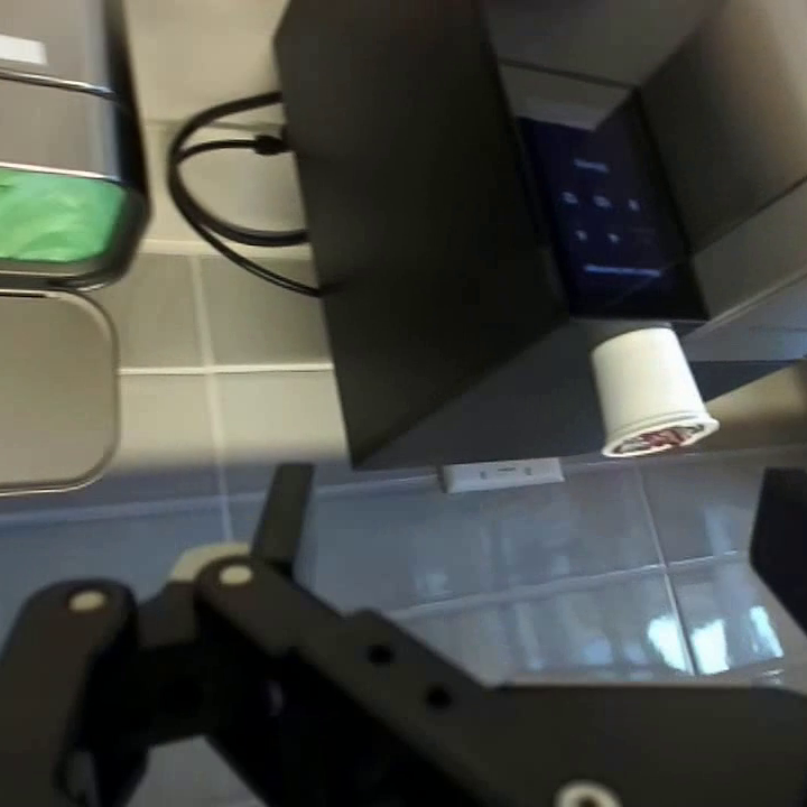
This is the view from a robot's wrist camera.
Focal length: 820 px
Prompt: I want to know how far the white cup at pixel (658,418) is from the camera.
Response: 336 millimeters

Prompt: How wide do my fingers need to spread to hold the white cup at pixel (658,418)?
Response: 41 millimeters

